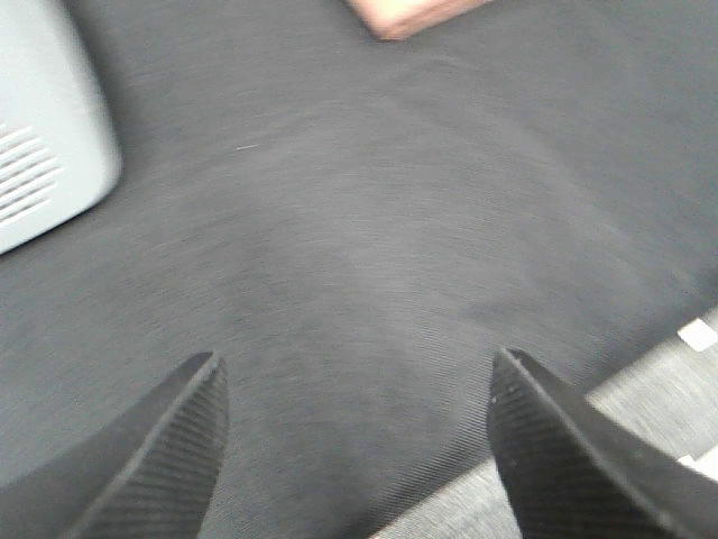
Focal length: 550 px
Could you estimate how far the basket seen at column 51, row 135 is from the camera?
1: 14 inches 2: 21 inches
1: 14 inches
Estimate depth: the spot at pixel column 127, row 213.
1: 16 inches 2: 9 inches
1: 16 inches
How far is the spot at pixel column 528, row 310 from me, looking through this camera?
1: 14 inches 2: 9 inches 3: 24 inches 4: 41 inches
1: 14 inches
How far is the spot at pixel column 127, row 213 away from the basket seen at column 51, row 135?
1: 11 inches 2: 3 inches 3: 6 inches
2: 3 inches
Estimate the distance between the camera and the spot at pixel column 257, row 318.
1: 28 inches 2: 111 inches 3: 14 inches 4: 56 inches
3: 14 inches
